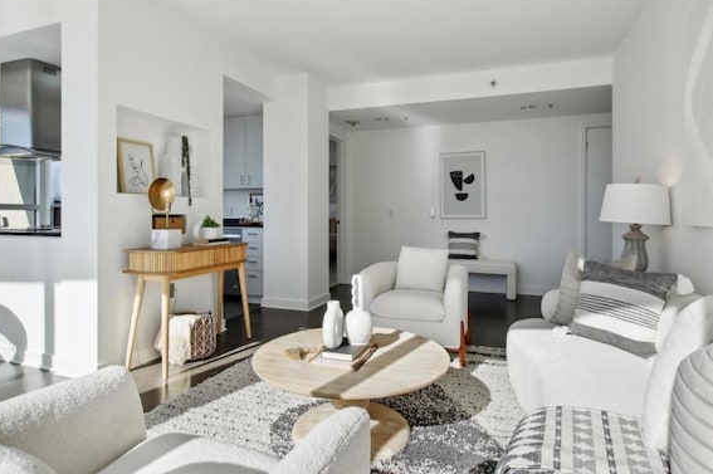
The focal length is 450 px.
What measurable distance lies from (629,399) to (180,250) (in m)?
2.68

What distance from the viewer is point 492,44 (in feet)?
13.7

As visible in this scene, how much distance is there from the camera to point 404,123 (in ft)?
21.1

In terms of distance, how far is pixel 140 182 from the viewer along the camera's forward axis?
11.1ft

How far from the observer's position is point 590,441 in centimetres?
137

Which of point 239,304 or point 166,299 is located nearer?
point 166,299

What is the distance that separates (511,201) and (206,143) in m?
4.20

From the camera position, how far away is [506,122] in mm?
6212

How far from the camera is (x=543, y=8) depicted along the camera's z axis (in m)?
3.45

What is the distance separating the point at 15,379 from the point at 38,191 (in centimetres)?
342

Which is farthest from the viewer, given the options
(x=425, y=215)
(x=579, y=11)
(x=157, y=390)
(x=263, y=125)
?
(x=425, y=215)

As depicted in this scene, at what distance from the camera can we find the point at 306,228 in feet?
16.5

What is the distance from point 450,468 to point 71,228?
8.96ft

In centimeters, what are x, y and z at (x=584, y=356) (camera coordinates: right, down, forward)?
(107, 56, 212)

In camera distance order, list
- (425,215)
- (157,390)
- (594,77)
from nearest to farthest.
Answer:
1. (157,390)
2. (594,77)
3. (425,215)

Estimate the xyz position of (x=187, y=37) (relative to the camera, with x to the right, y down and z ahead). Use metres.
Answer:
(-1.39, -1.65, 3.63)

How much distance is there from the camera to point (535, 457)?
130cm

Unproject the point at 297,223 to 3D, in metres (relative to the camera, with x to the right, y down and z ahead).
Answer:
(-0.67, -0.16, 5.07)

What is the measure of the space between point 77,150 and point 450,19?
9.74 feet

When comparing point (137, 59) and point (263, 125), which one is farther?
point (263, 125)

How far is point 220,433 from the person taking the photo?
2.18 meters

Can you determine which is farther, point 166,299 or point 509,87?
point 509,87

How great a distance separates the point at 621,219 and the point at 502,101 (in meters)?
2.68
